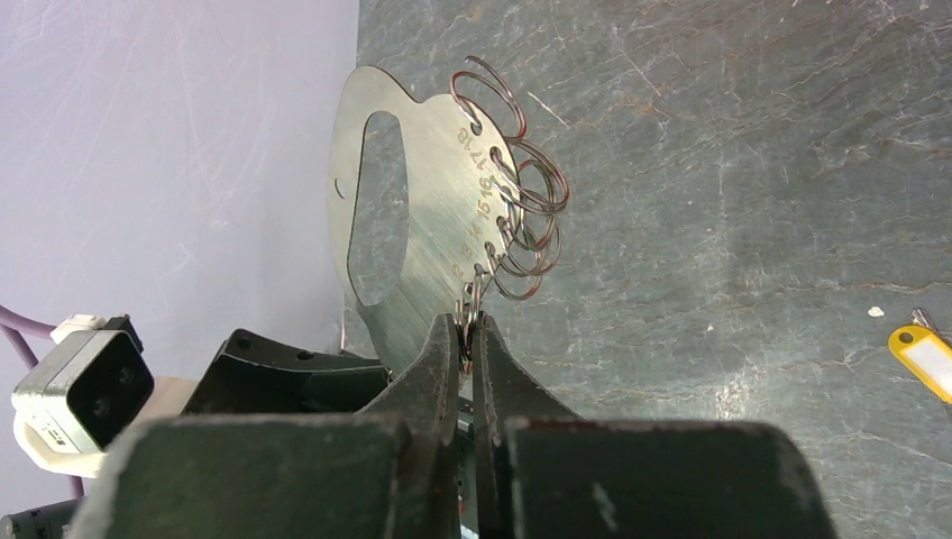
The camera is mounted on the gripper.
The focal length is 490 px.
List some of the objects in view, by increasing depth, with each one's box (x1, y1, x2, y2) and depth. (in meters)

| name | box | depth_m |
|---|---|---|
| yellow key tag | [888, 326, 952, 403] | 0.274 |
| brown wire ring | [500, 220, 561, 277] | 0.459 |

